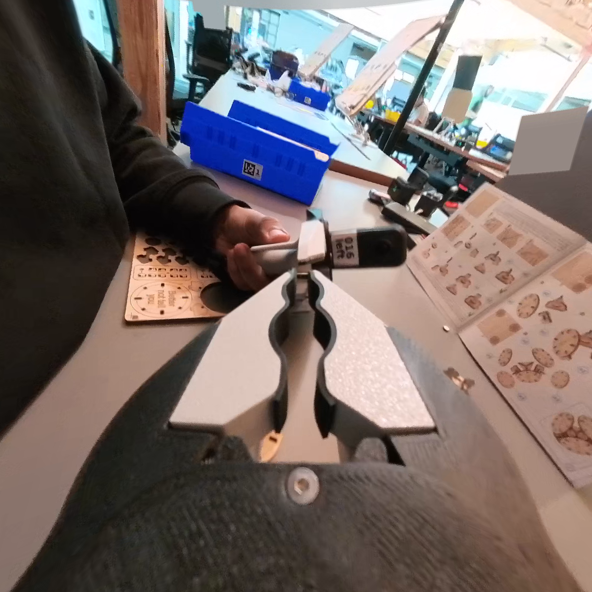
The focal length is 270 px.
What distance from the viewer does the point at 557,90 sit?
15.384 ft

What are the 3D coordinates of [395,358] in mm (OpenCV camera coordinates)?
(30, 19, 81)

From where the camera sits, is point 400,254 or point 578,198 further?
point 578,198

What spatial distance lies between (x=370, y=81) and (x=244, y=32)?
15.804ft

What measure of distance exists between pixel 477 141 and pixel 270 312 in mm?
5113

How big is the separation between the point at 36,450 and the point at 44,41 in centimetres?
28.0

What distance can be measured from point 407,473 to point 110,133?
41.6cm

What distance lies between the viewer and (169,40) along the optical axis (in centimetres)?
166.8

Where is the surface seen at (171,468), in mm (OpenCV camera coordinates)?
(-25, 35, 56)

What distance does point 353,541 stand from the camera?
43 mm

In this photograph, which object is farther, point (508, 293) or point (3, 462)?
point (508, 293)

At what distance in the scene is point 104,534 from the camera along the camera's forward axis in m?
0.045

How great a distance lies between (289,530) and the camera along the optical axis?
4.4 cm

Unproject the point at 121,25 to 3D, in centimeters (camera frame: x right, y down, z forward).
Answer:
(-86.5, -134.1, 139.9)

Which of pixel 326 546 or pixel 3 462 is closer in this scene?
pixel 326 546

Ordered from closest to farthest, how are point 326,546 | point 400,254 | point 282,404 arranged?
1. point 326,546
2. point 282,404
3. point 400,254

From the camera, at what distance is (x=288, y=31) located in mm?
4663

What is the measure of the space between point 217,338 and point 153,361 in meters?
0.166

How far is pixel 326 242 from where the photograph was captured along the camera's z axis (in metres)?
0.269

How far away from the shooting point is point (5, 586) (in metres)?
0.126

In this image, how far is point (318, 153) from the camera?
0.672 metres

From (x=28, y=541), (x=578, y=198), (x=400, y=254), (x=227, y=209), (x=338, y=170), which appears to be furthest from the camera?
(x=338, y=170)

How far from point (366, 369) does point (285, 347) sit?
200 millimetres
